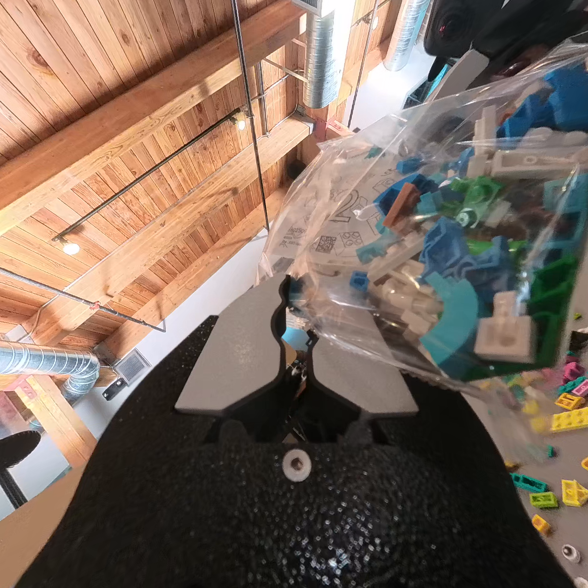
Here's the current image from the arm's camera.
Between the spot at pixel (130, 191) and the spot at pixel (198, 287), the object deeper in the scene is the spot at pixel (198, 287).
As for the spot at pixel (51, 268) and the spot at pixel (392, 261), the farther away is the spot at pixel (51, 268).
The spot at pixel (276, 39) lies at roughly 2.4 m from the camera.
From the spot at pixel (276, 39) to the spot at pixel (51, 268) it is 3.2 m.
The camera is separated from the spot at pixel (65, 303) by 2.7 m.
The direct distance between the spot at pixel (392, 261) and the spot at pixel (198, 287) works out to 4.4 m.
